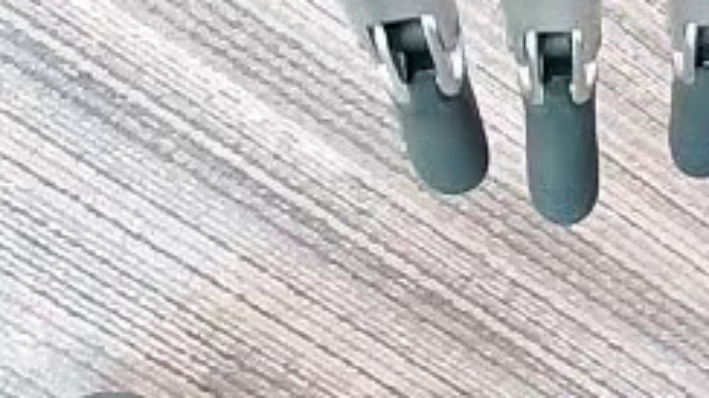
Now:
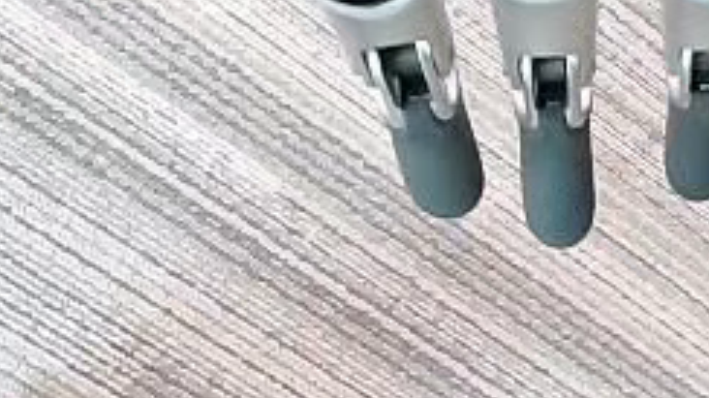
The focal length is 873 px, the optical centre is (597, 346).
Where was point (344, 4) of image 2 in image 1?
moved
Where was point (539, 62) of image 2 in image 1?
moved
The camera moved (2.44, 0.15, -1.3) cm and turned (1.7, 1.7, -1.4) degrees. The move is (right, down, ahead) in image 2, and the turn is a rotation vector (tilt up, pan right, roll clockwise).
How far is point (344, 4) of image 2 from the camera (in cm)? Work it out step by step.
In image 1: it moved, so can't triangulate
Estimated depth ~ 10.9 cm
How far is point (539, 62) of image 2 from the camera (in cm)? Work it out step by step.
In image 1: it moved, so can't triangulate
Estimated depth ~ 14.0 cm
